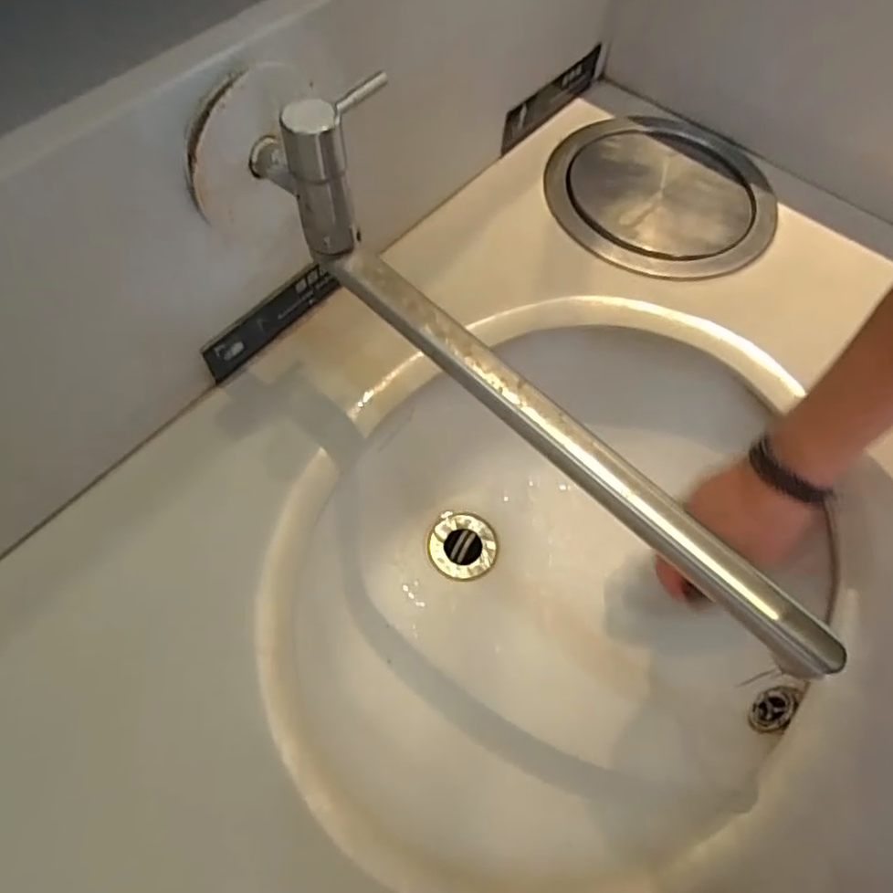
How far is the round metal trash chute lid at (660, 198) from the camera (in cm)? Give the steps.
Opposite edges: (546, 161), (773, 236)
Physical size ≈ 21.1 cm
Size in pixels = √((773 - 546)² + (236 - 161)²) = 239 px
Focal length ≈ 650 px
Depth = focal length · physical size / size in pixels = 650 · 21.1 / 239 = 57.4 cm
